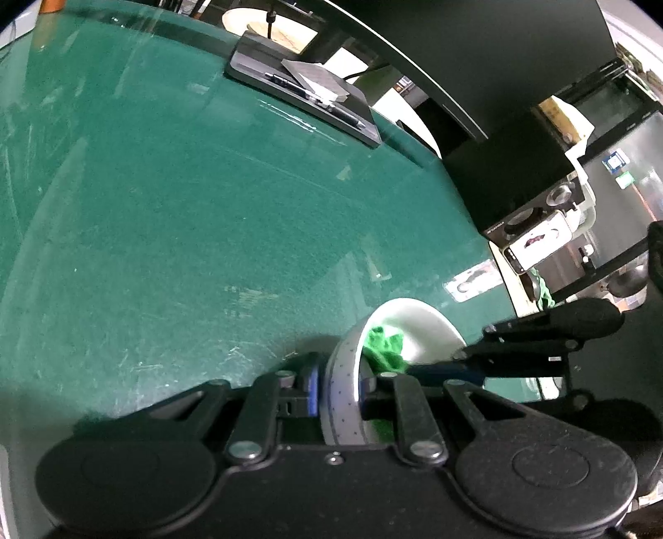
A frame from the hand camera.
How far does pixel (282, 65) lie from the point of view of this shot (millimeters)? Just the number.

315

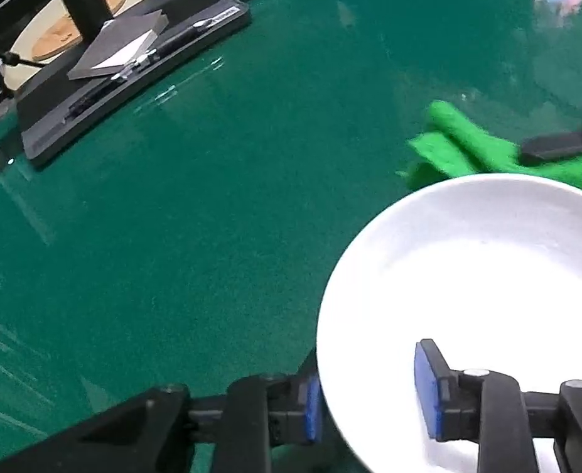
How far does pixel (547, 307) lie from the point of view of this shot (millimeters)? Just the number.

143

